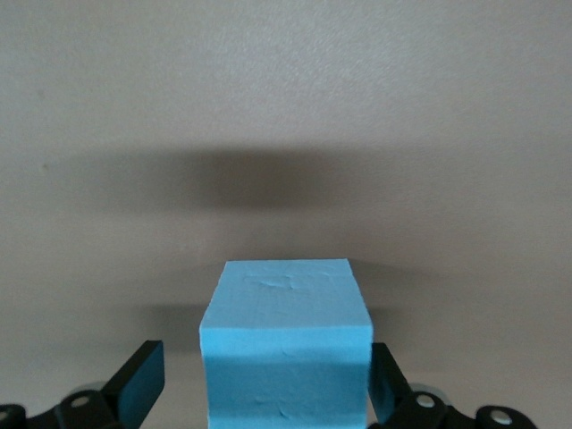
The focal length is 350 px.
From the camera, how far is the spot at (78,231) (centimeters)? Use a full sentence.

In camera coordinates, the spot at (78,231) has a depth of 16cm.

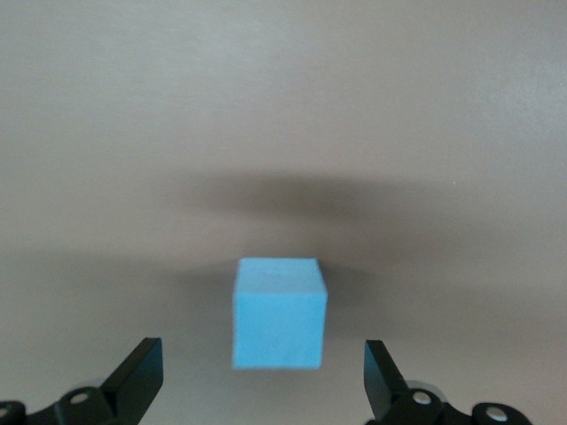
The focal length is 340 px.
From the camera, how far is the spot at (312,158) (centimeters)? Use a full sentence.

In camera coordinates, the spot at (312,158) has a depth of 25cm.

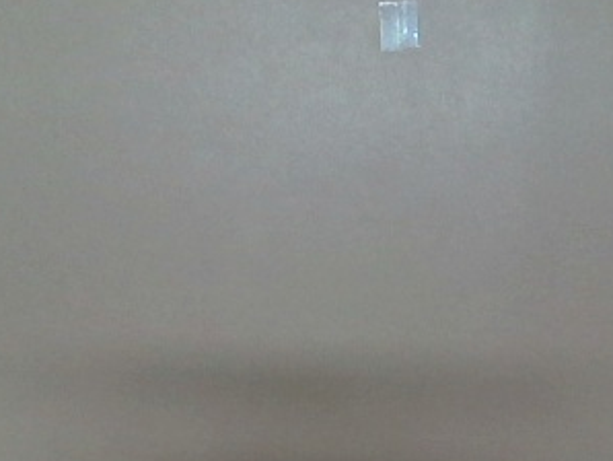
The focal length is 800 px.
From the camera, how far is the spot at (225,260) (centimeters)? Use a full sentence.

In camera coordinates, the spot at (225,260) has a depth of 54cm.

